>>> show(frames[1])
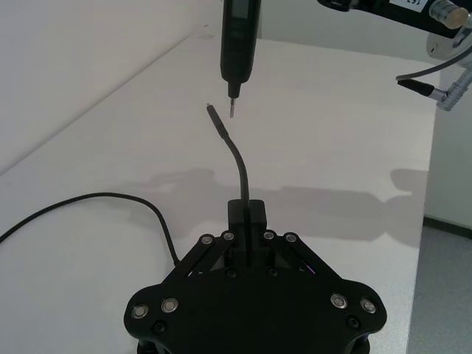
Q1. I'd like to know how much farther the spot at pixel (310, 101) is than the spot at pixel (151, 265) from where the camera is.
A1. 0.199 metres

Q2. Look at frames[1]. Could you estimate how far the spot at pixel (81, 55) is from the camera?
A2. 0.451 metres

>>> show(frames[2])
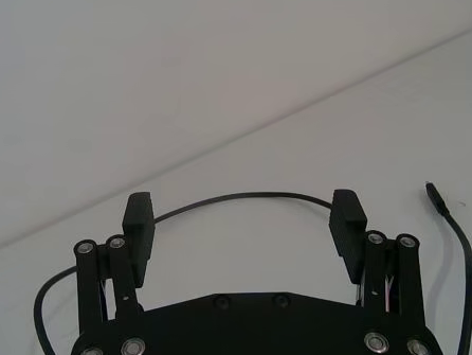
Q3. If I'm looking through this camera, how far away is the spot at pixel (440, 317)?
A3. 0.265 metres

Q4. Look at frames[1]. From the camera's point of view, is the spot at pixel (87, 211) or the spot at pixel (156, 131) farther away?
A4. The spot at pixel (156, 131)

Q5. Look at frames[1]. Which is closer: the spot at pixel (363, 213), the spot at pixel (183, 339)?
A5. The spot at pixel (183, 339)

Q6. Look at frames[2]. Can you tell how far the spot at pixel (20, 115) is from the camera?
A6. 0.377 metres

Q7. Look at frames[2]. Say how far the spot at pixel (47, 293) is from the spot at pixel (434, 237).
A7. 0.327 metres

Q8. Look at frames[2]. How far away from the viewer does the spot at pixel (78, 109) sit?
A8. 0.405 metres

